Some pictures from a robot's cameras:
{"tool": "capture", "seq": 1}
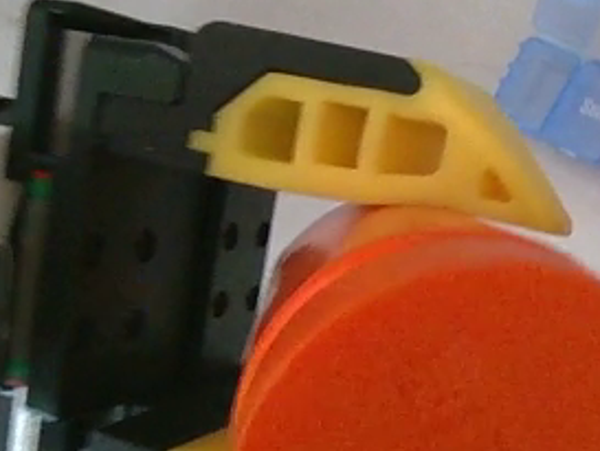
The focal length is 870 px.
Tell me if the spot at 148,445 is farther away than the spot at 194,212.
no

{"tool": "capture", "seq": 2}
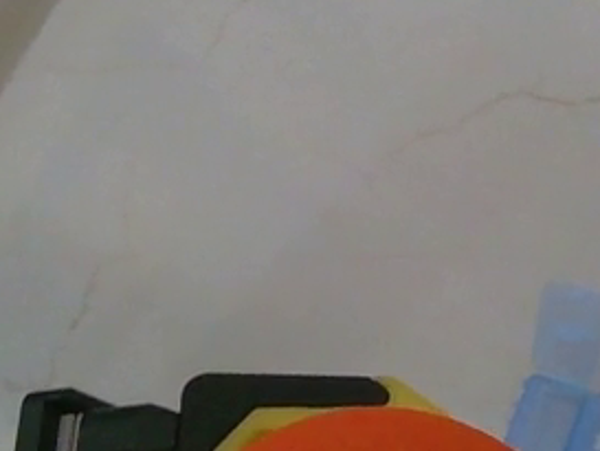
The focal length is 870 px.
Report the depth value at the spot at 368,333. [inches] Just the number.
17

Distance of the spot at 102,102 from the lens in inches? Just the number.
25

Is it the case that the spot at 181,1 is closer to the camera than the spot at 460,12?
no

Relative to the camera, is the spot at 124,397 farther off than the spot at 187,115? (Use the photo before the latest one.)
yes

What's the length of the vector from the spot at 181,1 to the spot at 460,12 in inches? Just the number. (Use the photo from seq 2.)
9

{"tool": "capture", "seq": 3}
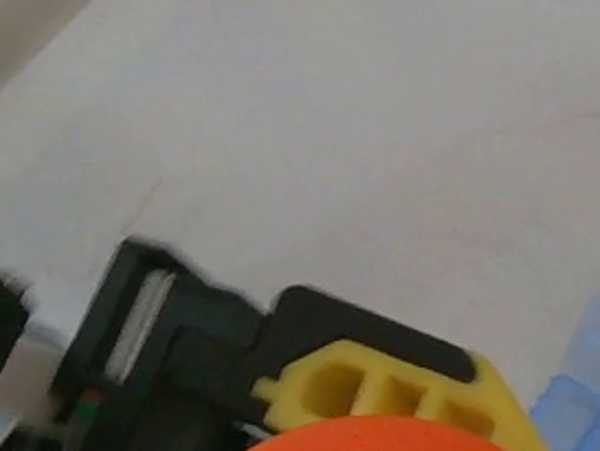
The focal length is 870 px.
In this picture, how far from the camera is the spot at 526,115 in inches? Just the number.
19

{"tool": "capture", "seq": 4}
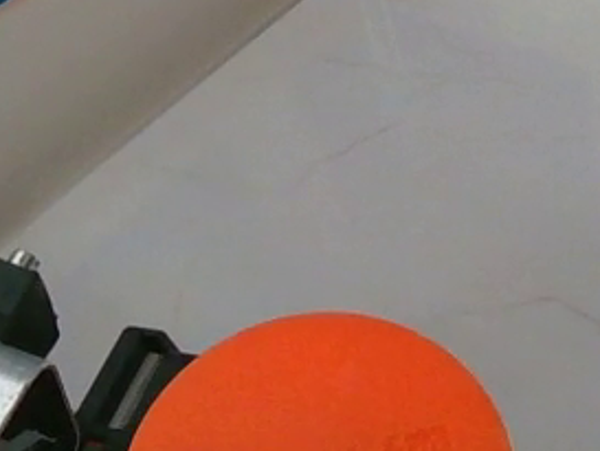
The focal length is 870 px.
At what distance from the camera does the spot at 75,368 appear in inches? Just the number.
24

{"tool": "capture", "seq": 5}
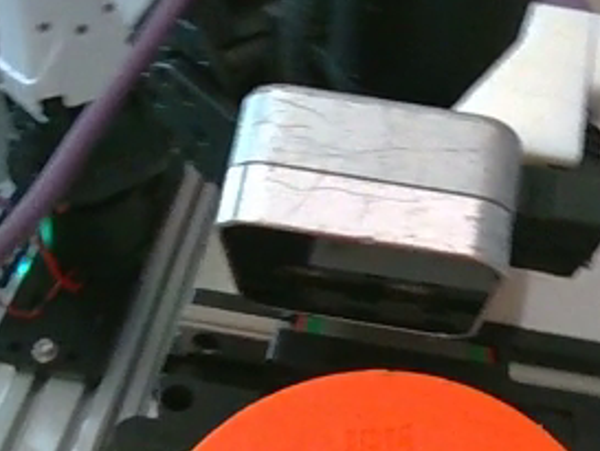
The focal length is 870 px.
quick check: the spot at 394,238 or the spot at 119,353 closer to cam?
spot at 394,238

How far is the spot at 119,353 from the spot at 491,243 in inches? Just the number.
17

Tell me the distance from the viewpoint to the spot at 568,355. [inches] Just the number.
7

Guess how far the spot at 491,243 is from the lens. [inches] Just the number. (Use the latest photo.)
5

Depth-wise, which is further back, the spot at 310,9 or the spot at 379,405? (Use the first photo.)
spot at 310,9

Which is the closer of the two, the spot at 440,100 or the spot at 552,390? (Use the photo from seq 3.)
spot at 552,390

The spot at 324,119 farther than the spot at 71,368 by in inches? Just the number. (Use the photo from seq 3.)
15

